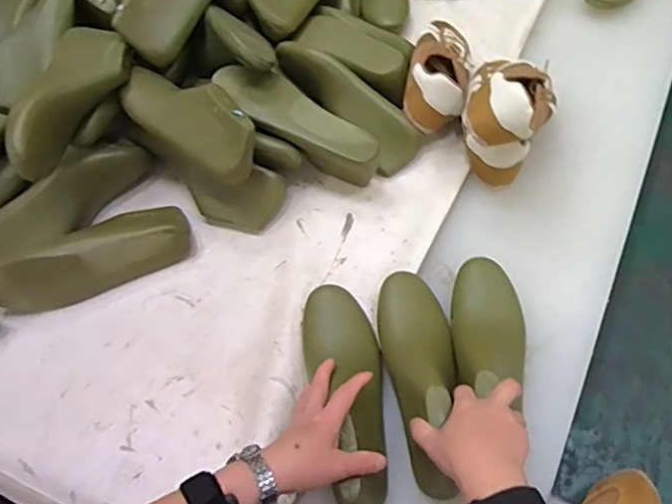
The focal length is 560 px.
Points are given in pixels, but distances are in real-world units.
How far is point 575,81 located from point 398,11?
32.6 centimetres

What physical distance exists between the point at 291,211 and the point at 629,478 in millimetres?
522

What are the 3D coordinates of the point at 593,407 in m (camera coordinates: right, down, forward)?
(0.304, 0.184, 0.634)

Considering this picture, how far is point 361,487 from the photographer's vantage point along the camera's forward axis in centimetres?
52.2

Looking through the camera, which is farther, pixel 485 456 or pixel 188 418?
pixel 188 418

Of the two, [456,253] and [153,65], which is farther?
[153,65]

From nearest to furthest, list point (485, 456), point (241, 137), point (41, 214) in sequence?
1. point (485, 456)
2. point (241, 137)
3. point (41, 214)

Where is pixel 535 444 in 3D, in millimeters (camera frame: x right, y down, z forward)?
(215, 206, 582)

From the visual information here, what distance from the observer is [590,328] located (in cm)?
63.8

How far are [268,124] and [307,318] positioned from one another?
25.1 centimetres

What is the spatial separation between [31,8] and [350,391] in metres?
0.698

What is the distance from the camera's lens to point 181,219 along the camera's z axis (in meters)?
0.759

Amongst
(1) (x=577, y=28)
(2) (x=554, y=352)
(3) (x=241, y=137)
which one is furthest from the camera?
(1) (x=577, y=28)

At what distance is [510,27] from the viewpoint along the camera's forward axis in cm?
92.4

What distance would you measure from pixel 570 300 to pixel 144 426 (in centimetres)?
51.6

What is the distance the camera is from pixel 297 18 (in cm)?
87.0

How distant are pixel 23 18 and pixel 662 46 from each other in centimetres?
96.1

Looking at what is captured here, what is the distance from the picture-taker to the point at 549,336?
0.636 meters

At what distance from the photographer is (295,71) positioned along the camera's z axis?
82.4 cm

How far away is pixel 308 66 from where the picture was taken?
820 millimetres

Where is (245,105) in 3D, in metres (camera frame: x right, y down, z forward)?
(-0.114, -0.191, 0.756)

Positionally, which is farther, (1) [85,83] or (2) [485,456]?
(1) [85,83]

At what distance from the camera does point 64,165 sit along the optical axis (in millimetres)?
784
